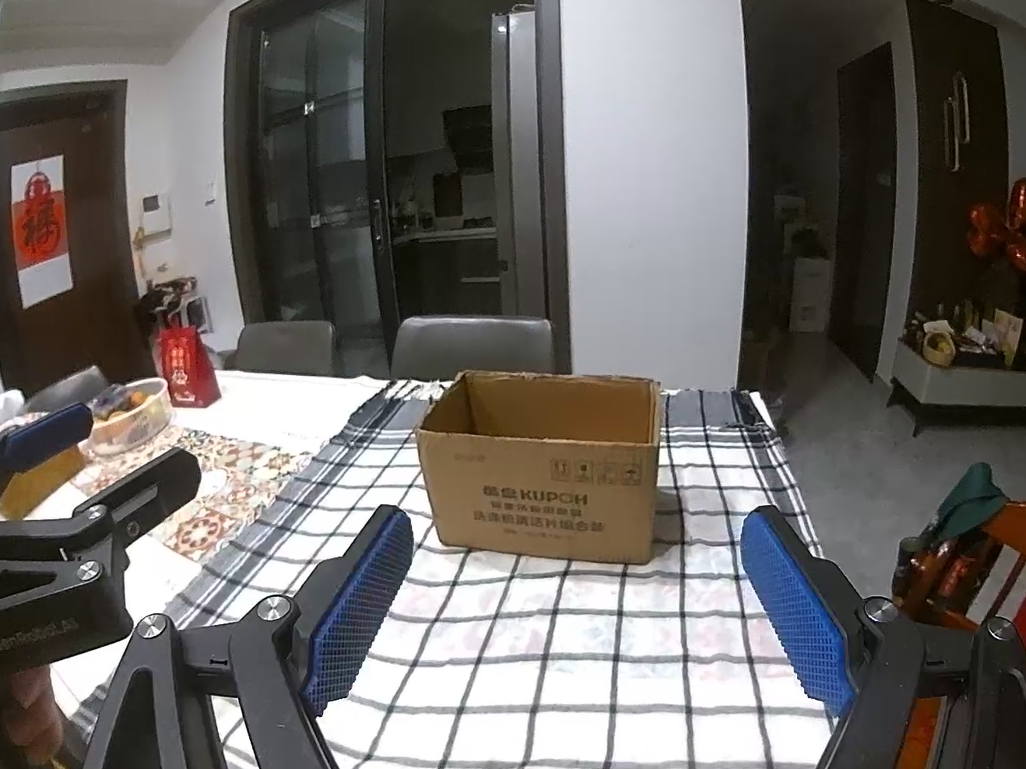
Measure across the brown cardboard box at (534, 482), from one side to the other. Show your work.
True span: about 20.2 cm
Edges: (531, 554), (541, 375)
Span in pixels = sqrt((541 - 531)^2 + (554 - 375)^2) = 179 px
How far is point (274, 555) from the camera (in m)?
0.458
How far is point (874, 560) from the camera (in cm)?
129.0
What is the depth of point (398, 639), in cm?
37.2
